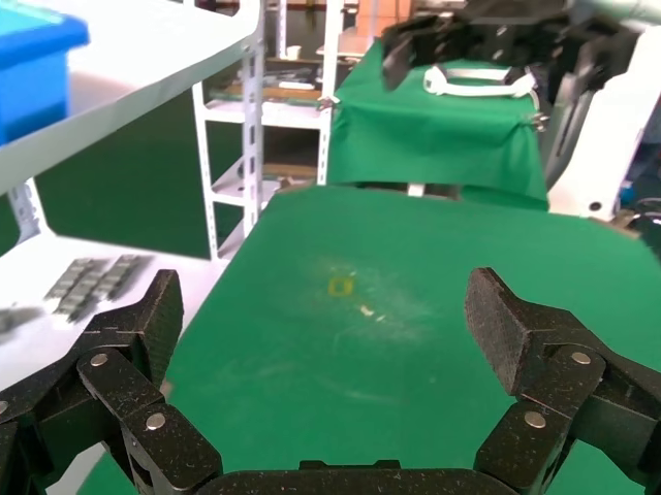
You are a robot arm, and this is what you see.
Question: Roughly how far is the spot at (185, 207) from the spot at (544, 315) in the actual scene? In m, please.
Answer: 2.13

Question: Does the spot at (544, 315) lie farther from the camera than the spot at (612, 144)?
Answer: No

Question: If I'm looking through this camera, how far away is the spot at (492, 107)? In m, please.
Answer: 1.29

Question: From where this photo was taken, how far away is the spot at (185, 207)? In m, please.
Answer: 2.11

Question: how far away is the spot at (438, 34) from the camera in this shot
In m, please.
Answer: 0.31

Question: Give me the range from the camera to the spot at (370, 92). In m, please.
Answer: 1.35

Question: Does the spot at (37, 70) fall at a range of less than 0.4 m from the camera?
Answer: Yes

